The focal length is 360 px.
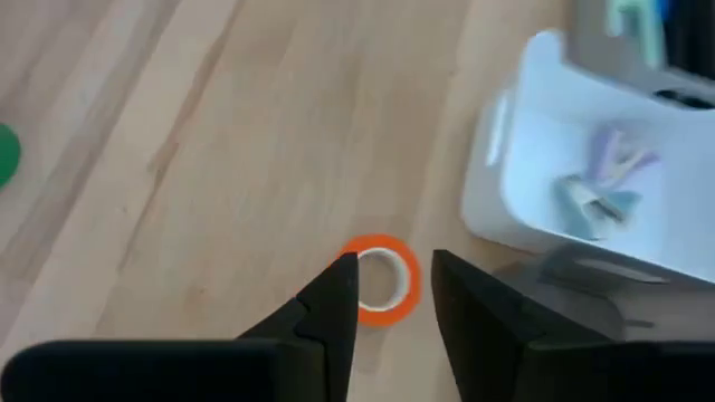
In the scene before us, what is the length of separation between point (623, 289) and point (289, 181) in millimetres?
262

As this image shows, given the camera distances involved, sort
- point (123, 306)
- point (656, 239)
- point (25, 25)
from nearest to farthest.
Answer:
point (123, 306) < point (25, 25) < point (656, 239)

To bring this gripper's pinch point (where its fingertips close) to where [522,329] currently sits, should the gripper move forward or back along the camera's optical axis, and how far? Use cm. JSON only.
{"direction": "back", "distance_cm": 4.9}

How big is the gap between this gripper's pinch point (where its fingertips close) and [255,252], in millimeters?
170

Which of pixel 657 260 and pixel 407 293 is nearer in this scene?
pixel 407 293

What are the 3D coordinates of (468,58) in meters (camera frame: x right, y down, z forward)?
(0.098, -0.129, 0.320)

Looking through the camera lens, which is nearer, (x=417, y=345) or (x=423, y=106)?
(x=417, y=345)

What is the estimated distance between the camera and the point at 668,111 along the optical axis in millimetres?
269

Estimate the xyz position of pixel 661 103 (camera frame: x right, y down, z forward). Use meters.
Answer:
(0.227, -0.074, 0.266)

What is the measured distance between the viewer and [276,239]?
0.260m

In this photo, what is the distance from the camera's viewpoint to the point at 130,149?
259 mm

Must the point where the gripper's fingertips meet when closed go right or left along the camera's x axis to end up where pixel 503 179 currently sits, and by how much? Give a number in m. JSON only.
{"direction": "right", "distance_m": 0.073}

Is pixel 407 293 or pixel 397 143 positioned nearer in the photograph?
pixel 407 293

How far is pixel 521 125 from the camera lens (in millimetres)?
309

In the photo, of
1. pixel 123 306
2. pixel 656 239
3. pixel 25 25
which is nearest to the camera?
pixel 123 306

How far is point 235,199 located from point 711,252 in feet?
1.152

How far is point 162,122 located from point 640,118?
36.7 cm

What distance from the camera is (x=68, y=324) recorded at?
228 millimetres

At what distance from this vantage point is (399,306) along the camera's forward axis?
23.8cm

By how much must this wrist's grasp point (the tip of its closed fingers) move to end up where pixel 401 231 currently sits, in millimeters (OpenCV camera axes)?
(22, 3, 166)

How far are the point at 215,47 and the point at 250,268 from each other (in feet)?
0.584

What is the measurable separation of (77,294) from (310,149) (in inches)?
7.23

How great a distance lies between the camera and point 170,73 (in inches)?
10.87

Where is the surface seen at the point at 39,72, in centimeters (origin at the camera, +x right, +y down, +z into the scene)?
(-23.3, -9.6, 26.1)

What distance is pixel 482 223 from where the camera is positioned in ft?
0.841

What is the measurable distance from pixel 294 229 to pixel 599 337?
0.731 ft

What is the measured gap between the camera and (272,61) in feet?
0.954
